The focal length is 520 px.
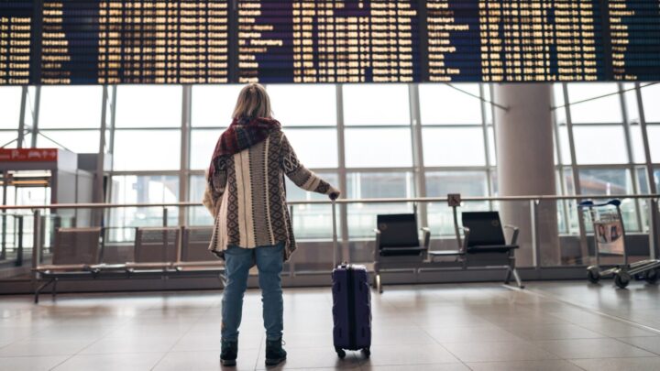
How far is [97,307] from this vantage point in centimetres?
523

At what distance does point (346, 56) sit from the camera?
5.08 metres

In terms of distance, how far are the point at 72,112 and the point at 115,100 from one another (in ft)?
3.52

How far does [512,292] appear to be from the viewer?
578 centimetres

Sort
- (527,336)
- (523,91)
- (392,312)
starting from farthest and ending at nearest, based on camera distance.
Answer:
(523,91)
(392,312)
(527,336)

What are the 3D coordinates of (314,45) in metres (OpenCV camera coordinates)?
(-0.15, -1.38, 5.08)

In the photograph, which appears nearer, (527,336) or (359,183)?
(527,336)

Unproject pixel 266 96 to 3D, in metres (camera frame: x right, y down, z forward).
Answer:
(-0.38, -0.53, 3.07)

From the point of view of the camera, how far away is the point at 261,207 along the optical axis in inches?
115

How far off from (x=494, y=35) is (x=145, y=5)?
3488mm

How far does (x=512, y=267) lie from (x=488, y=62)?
2577 mm

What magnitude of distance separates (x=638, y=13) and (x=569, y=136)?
8.31 m

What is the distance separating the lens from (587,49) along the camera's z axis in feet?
17.4

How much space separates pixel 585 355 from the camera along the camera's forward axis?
2945 millimetres

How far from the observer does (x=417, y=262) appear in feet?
20.5

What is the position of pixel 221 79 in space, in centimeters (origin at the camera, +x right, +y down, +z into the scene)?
(-105, -103, 499)

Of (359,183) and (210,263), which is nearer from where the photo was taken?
(210,263)

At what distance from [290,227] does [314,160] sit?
9273 millimetres

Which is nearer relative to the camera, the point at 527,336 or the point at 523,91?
the point at 527,336

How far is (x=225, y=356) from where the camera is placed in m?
2.87

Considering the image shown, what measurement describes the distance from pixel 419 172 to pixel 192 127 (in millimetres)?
5589

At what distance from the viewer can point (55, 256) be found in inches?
244

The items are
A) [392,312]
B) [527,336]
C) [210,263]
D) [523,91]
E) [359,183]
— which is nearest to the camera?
[527,336]
